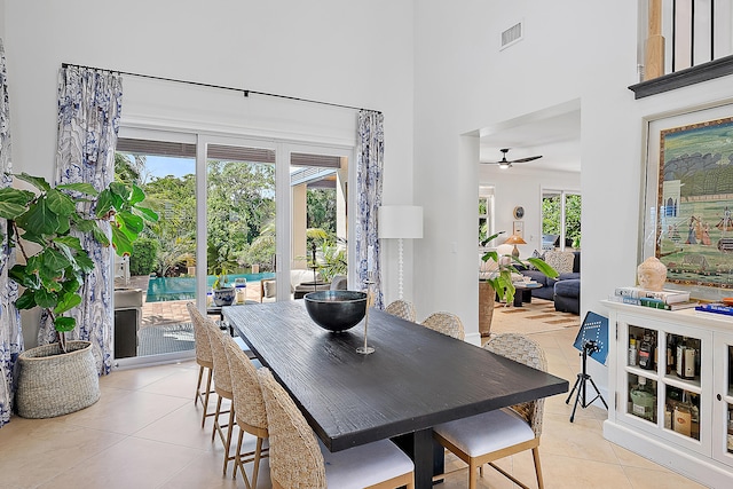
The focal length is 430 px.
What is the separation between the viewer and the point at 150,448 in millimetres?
2688

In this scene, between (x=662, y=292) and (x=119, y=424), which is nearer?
(x=662, y=292)

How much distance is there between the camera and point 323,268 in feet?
17.2

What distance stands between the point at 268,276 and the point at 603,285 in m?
3.31

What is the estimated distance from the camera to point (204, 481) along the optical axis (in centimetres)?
232

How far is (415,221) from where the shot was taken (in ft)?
16.4

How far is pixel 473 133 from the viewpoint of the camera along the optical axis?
4660 mm

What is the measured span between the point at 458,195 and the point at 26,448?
166 inches

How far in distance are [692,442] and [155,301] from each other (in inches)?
175

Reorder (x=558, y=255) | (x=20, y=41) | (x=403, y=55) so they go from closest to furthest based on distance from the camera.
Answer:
(x=20, y=41), (x=403, y=55), (x=558, y=255)

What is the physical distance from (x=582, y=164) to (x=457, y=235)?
1681mm

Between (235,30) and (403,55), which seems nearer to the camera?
(235,30)

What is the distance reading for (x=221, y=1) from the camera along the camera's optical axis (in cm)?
446

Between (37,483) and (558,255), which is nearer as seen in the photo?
(37,483)

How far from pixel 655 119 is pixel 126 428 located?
13.7 ft

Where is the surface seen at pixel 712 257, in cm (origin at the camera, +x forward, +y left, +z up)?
(258, -208, -8)

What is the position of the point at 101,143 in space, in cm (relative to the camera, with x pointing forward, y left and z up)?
(385, 238, 90)

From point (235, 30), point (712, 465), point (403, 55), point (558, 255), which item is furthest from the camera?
point (558, 255)

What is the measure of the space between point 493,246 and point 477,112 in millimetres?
5709

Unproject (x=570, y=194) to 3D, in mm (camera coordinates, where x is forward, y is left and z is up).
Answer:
(10891, -5187, 1279)

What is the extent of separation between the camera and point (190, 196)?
14.7 ft

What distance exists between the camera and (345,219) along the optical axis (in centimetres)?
533

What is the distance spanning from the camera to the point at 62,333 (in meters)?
3.36
